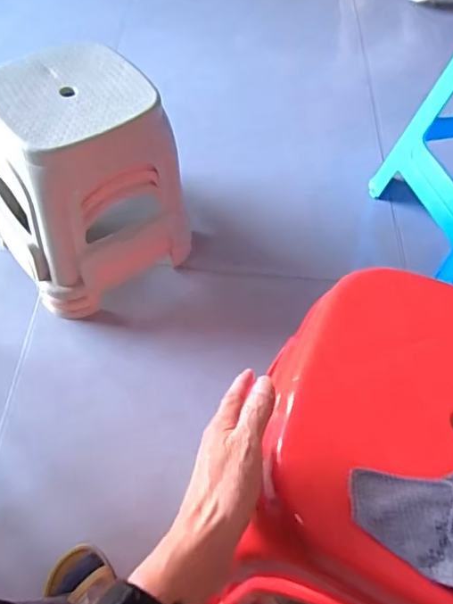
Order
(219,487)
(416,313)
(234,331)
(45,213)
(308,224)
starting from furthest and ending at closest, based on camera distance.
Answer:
(308,224) > (234,331) > (45,213) > (416,313) > (219,487)

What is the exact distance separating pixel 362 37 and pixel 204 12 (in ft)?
1.99

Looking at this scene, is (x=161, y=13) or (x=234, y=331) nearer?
(x=234, y=331)

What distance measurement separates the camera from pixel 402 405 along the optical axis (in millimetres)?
460

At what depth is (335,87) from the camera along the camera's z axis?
195.4 centimetres

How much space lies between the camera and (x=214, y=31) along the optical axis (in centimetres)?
192.1

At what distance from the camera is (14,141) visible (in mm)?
747

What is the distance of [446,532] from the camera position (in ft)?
1.31

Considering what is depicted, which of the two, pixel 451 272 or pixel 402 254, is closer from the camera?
pixel 451 272

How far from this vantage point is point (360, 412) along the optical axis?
0.46m

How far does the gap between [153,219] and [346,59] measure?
1344 millimetres

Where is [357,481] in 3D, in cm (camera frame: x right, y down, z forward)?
(10.0, 13.8, 41.8)

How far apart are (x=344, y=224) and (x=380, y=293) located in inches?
66.38

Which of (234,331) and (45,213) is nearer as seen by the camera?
(45,213)

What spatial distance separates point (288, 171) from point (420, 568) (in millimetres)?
1841

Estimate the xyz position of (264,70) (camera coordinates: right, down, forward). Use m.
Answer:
(0.142, -0.870, 1.963)

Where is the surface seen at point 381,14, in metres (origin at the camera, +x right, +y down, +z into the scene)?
(0.497, -0.926, 1.697)

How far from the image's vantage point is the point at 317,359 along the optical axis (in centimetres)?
47.3

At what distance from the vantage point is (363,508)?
1.337ft

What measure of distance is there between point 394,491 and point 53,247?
64.4 centimetres

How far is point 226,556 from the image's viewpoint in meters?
0.35

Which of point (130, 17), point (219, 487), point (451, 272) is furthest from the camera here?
point (130, 17)

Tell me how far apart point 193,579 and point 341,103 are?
1.93 metres
